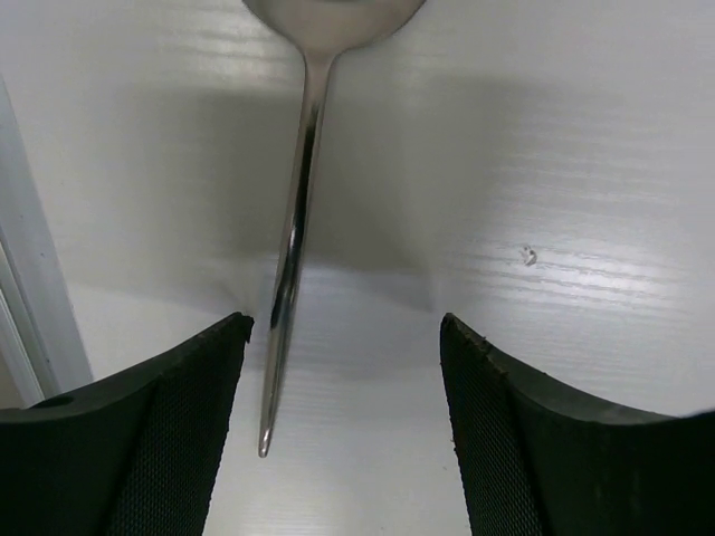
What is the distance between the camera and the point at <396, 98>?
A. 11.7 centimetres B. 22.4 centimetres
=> A.
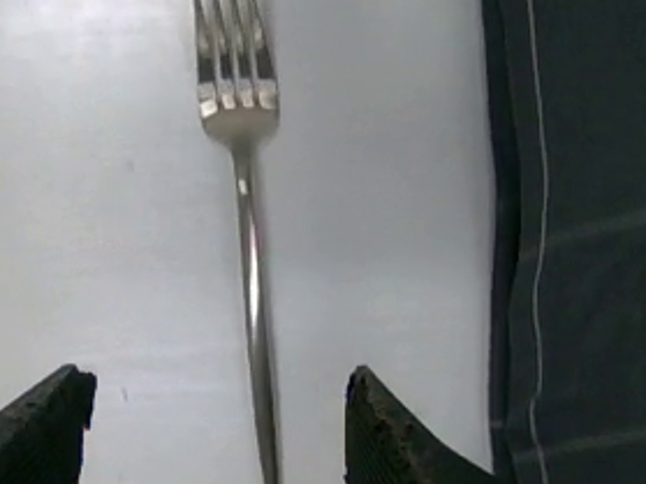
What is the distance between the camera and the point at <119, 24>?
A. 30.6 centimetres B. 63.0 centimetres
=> A.
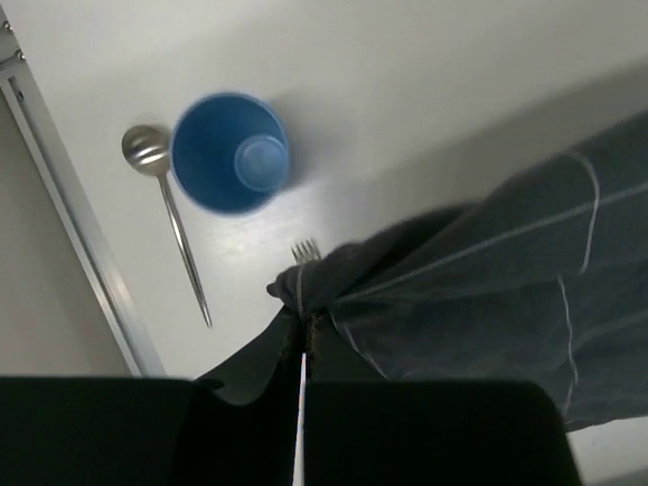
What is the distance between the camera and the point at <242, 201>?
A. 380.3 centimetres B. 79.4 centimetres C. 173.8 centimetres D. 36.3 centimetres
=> D.
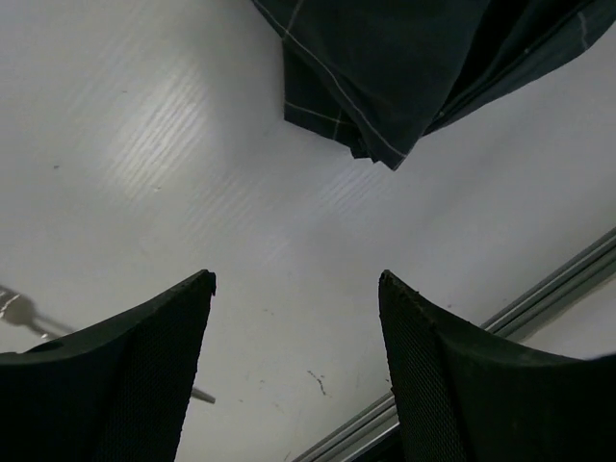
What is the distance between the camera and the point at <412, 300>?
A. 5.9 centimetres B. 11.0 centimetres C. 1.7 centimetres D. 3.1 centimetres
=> B.
